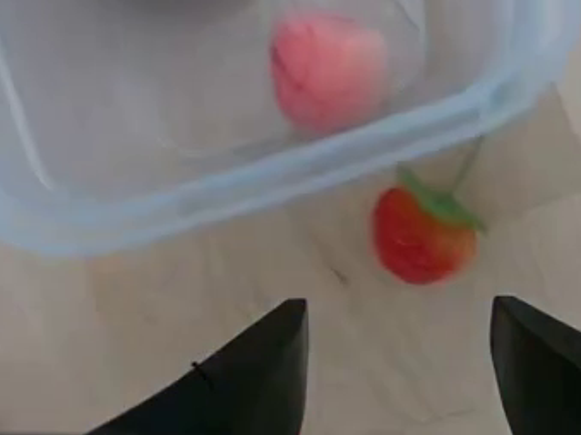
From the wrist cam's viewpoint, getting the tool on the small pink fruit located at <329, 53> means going up.
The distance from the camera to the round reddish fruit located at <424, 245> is 133 mm.
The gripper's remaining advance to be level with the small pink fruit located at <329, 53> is 30 mm.
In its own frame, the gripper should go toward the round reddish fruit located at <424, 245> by 8 mm to the right and 4 mm up.
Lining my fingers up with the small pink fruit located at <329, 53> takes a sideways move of 14 mm to the left.
